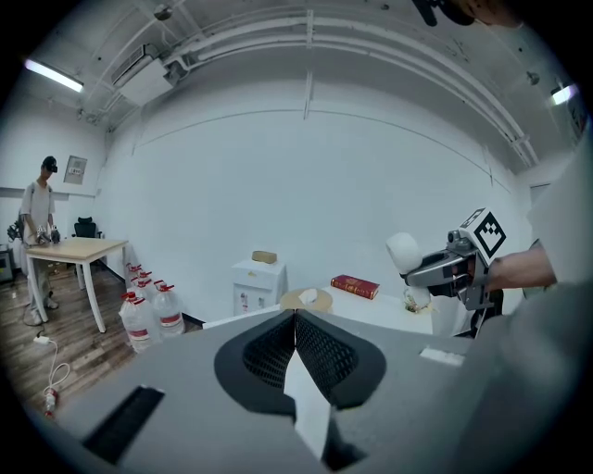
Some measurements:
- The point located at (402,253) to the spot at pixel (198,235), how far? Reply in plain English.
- Approximately 137.6 cm.
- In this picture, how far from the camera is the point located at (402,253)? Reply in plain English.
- Maybe 19.2 cm.
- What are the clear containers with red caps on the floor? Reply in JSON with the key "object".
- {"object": "large plastic bottles"}
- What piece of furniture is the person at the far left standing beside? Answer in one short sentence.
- It is a table with a light wooden top.
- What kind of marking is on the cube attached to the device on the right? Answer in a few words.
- A black and white square marker
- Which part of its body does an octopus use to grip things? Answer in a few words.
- The suckers on its arms
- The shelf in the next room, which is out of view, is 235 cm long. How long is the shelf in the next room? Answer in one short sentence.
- The shelf in the next room is 235 cm long.
